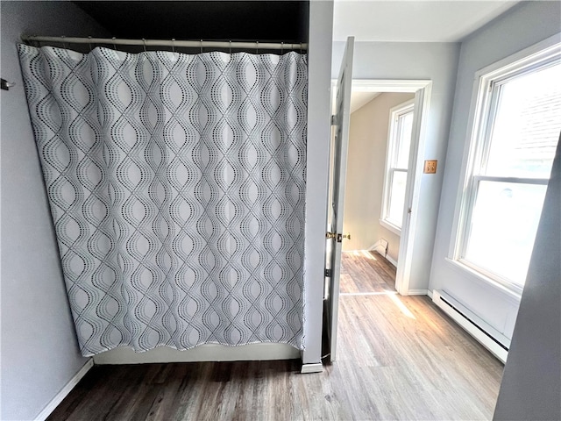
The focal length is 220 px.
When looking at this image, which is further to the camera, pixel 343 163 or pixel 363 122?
pixel 363 122

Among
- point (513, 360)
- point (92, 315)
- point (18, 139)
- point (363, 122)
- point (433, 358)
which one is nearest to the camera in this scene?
point (513, 360)

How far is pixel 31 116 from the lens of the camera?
3.53 feet

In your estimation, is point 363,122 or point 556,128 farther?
point 363,122

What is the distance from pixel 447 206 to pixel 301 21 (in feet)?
6.43

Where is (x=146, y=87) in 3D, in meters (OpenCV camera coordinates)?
(-0.67, -0.62, 1.09)

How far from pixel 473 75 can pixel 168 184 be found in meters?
2.46

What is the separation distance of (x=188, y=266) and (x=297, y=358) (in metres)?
1.01

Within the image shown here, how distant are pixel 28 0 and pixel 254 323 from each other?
2.09 metres

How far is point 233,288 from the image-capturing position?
1315mm

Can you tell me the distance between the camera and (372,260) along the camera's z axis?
3.23 metres

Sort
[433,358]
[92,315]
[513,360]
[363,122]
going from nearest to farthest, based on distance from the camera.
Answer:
[513,360]
[92,315]
[433,358]
[363,122]

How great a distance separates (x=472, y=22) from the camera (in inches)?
64.3

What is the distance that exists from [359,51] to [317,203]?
62.6 inches

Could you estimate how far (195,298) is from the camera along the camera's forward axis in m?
1.32

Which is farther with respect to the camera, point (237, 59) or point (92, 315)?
point (92, 315)

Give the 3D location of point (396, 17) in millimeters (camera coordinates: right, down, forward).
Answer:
(858, -1422, 1597)

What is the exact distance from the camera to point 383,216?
133 inches

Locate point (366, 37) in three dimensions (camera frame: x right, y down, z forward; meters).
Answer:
(0.73, -1.47, 1.84)

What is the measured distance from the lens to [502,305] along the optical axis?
5.03 ft

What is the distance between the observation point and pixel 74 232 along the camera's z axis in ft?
3.93

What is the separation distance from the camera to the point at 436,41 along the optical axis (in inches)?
74.0

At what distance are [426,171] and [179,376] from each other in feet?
8.53
